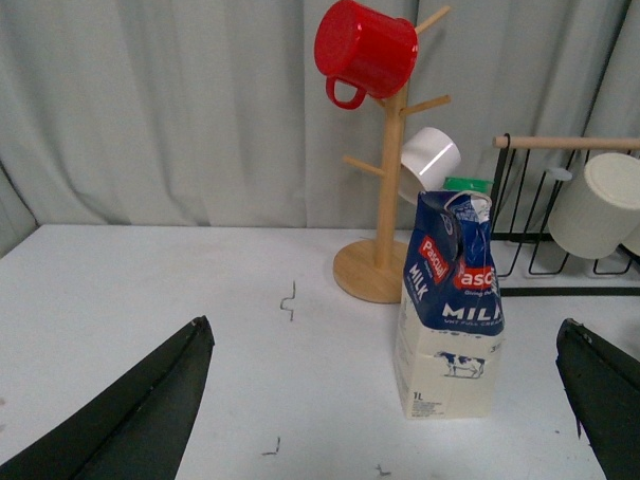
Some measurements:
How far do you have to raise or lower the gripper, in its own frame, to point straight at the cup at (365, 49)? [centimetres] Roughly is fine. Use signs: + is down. -3
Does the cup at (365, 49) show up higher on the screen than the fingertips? yes
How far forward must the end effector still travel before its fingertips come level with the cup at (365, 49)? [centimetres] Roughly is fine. 30
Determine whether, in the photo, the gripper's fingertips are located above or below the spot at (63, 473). above
